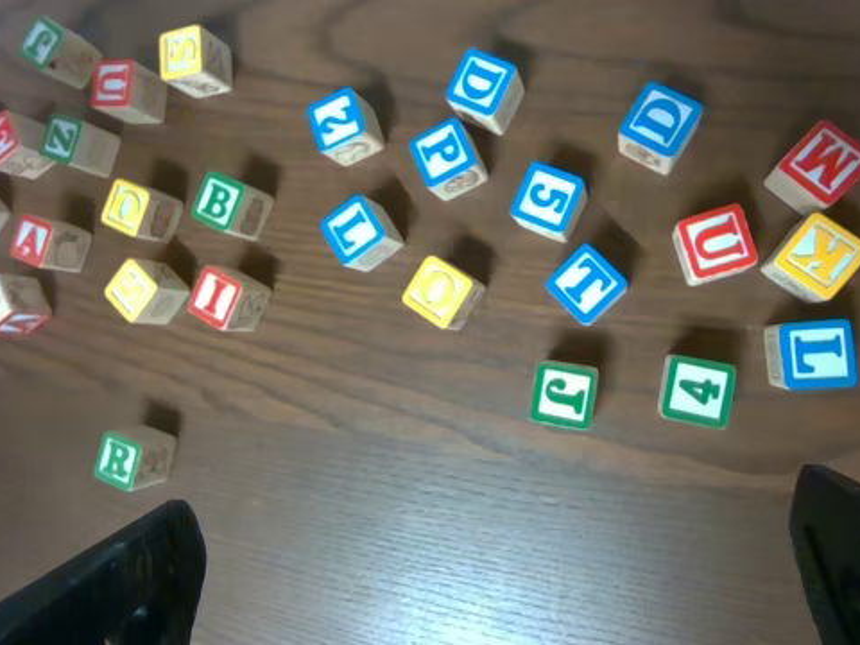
Confirm or deny: the yellow cube at [443, 292] is wider than 8 cm. Reply YES or NO. NO.
Between the wooden cube at [137, 448] and the yellow cube at [443, 292], what's the distance (centimeters)? Leave out the unit. 21.5
